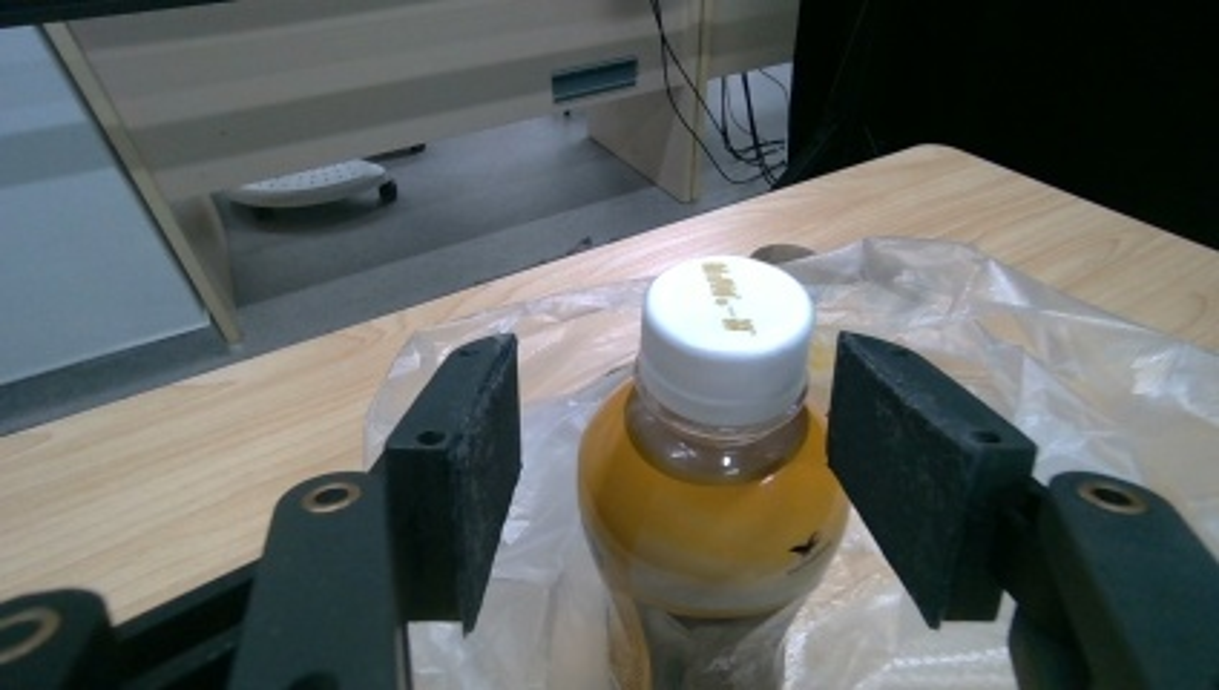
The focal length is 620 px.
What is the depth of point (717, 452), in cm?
11.1
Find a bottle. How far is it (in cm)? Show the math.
Pixel: (714, 501)
Edges: (671, 270), (733, 618)
Size in the image = sqrt((733 - 671)^2 + (618 - 270)^2) = 353 px
True size: about 6.8 cm
Distance = focal length * true size / size in the image = 620 * 6.8 / 353 = 11.9 cm
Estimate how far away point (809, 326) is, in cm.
10.4
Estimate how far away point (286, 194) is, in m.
1.576
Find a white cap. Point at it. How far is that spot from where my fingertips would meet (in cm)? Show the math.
Where the fingertips would meet: pixel (666, 380), depth: about 11.2 cm
White cap: pixel (723, 369), depth: about 10.0 cm
Forward = object depth - fingertip depth = 10.0 - 11.2 = -1.2 cm
Right of the fingertips: about 0.8 cm
Down from the fingertips: about -0.3 cm
Straight-line distance = sqrt(forward^2 + right^2 + down^2) = sqrt((-1.2)^2 + 0.8^2 + (-0.3)^2) = 1.5 cm
